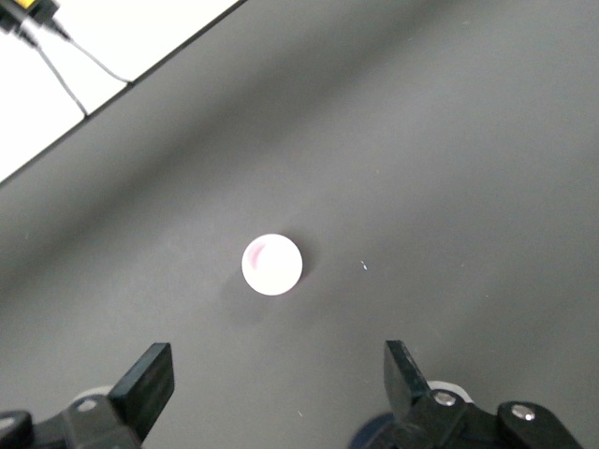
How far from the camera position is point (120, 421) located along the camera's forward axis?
0.09 m

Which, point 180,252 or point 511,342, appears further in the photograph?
point 511,342

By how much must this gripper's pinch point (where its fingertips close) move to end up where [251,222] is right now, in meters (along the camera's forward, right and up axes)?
(0.378, -0.066, 0.072)

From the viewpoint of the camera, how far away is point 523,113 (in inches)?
23.98

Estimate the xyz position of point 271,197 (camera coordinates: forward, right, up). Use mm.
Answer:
(548, -46, 46)

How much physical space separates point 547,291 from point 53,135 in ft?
2.63

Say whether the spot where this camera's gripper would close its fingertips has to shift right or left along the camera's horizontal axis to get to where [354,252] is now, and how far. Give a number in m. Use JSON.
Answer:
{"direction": "right", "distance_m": 0.090}

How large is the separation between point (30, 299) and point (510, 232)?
2.409ft

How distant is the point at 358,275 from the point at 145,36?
48.3cm

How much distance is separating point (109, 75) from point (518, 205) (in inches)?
26.43

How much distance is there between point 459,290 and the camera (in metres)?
0.58

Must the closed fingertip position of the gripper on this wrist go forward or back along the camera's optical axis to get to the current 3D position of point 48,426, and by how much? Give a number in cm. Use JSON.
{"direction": "back", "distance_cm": 6.1}

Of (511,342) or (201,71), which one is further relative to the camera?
(511,342)

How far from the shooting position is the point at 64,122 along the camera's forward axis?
0.51 metres

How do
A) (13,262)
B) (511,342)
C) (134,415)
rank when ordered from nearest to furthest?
(134,415), (13,262), (511,342)

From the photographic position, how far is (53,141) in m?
0.51

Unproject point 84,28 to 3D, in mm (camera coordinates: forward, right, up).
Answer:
(520, -315, 289)

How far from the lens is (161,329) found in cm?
51.8

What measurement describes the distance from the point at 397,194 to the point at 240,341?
33.0 centimetres

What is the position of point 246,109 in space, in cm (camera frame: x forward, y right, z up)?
(54.8, -8.5, 17.9)

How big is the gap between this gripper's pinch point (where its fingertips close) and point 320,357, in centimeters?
40.7

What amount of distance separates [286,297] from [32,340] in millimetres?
356

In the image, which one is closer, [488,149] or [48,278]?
[48,278]

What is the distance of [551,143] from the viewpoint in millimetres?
614

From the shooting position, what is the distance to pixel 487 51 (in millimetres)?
604

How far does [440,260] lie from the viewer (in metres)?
0.58

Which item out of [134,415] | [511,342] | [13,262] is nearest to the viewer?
[134,415]
